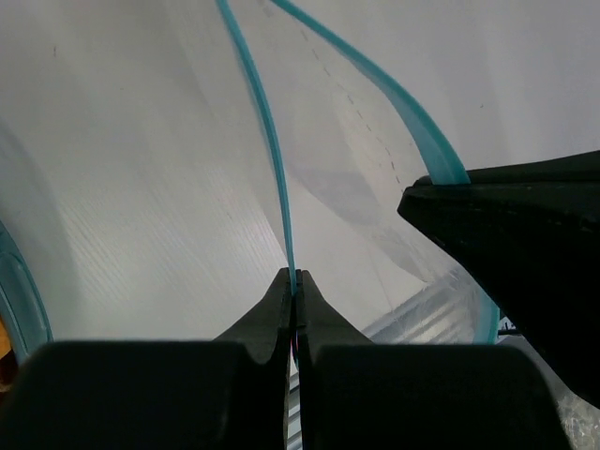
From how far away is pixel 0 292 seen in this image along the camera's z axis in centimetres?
23.3

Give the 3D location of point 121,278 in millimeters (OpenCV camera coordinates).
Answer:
(-166, 47, 335)

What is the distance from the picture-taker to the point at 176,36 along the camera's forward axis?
301 mm

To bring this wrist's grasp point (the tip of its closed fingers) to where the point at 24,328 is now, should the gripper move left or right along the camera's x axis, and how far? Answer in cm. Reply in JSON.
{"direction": "left", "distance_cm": 18.6}

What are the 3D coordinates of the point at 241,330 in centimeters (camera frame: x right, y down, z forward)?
(-1.4, 2.3, 8.4)

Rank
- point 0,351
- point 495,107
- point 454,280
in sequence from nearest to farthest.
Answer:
point 0,351, point 495,107, point 454,280

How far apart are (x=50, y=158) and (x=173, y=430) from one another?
332 mm

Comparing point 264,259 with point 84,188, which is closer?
point 84,188

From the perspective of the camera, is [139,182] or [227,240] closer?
[139,182]

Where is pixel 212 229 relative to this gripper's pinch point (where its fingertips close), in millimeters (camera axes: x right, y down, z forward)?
(-84, -18, 205)

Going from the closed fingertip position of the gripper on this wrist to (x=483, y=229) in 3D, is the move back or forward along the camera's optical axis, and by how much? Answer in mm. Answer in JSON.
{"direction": "back", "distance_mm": 46}

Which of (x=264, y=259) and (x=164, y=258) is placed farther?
(x=264, y=259)

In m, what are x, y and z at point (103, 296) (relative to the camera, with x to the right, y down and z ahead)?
(-0.182, 0.063, 0.333)

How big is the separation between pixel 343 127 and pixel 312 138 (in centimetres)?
3.6

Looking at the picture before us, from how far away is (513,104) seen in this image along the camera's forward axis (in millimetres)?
456

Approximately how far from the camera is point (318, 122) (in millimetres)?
366

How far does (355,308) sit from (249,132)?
243mm

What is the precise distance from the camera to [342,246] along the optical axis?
41.5cm

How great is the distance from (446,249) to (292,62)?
0.280m

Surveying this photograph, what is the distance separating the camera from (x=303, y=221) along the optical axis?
38.8 cm

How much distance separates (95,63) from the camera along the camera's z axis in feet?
0.935

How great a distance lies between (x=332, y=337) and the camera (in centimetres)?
7.9

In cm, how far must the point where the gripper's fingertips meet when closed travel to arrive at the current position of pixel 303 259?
25.1

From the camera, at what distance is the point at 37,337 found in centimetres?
25.1

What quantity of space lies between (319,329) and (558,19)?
1.831 ft

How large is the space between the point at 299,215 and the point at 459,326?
1.024 ft

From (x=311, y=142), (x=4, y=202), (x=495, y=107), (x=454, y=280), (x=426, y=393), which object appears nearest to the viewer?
(x=426, y=393)
